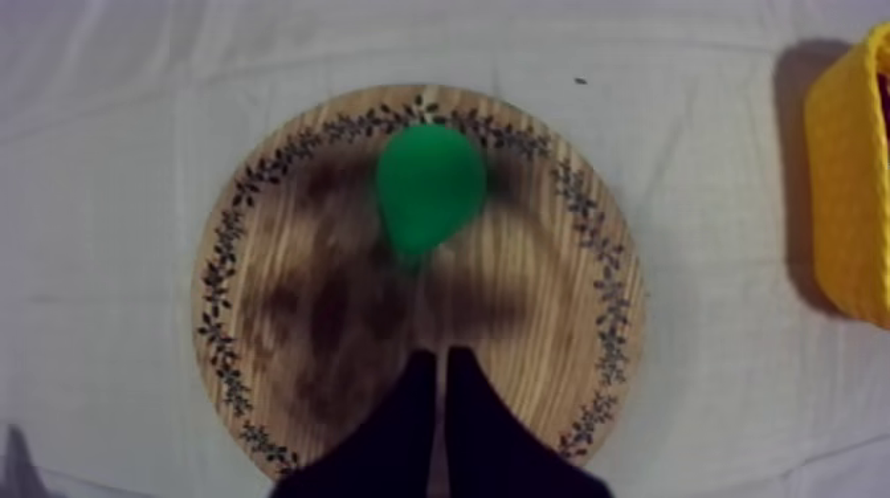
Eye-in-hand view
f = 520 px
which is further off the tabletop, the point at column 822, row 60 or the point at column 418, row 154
point at column 418, row 154

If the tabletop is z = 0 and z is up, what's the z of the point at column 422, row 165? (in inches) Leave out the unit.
2.4

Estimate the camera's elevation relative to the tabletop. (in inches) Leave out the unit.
13.0

